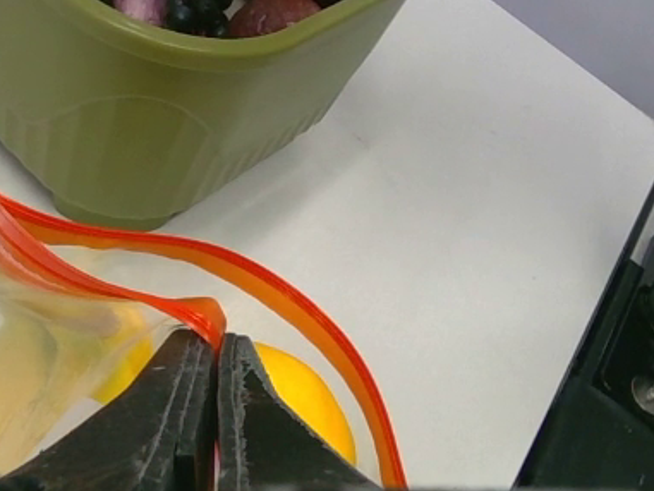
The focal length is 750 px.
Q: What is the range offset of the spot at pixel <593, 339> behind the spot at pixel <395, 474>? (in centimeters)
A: 15.0 centimeters behind.
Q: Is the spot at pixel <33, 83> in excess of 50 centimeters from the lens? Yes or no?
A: no
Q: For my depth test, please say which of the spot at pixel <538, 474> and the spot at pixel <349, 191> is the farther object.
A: The spot at pixel <349, 191> is more distant.
